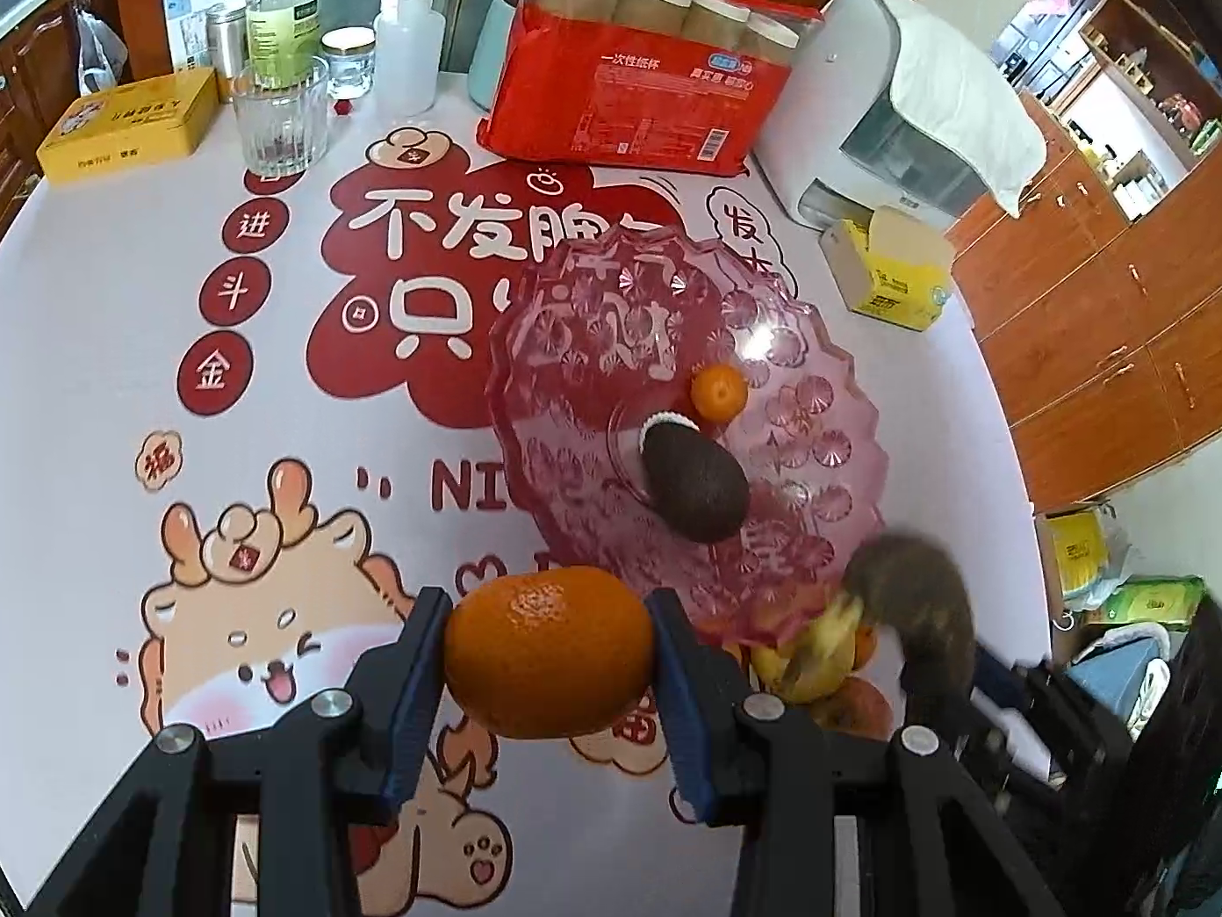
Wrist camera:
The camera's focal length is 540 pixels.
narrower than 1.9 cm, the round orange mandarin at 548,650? Nope
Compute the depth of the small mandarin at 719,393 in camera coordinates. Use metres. 0.351 m
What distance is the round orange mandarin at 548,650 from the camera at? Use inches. 3.7 in
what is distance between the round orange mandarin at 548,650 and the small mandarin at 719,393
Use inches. 11.7 in
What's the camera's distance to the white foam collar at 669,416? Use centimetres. 34.0 cm
